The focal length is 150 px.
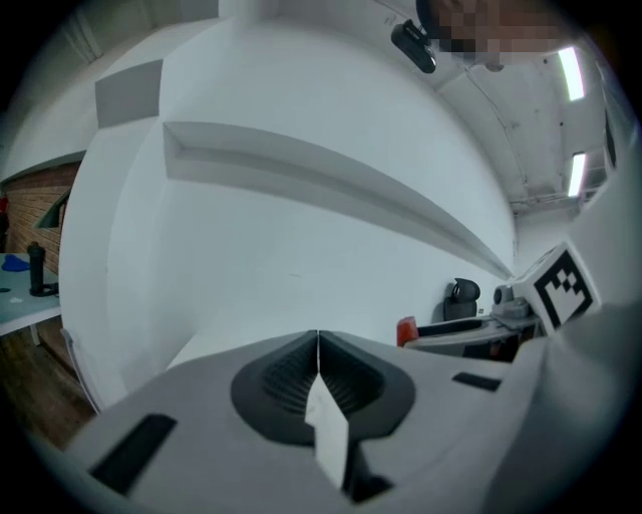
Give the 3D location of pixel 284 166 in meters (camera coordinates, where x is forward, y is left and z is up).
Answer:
(0.540, 0.147, 0.361)

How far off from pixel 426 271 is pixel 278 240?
2.852 feet

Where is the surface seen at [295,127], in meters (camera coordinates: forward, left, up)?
(0.395, 0.083, 0.413)

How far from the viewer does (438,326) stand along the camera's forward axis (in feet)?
0.53

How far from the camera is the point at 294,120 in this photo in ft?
1.29

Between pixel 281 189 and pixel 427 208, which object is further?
pixel 427 208

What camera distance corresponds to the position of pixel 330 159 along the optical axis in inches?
19.13

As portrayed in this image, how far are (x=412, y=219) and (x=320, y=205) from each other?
55.4cm

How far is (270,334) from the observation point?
1.716ft

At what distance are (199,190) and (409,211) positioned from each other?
997 mm

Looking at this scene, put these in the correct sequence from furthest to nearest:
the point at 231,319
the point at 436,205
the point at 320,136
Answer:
the point at 436,205 → the point at 231,319 → the point at 320,136

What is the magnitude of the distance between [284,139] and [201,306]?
63.7cm

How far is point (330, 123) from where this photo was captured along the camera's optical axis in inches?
17.00

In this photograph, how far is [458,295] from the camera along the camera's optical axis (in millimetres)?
804

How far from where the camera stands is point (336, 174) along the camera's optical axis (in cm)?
57.5

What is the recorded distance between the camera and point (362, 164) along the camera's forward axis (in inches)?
19.02

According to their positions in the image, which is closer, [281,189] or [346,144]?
[346,144]

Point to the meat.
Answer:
(407,330)
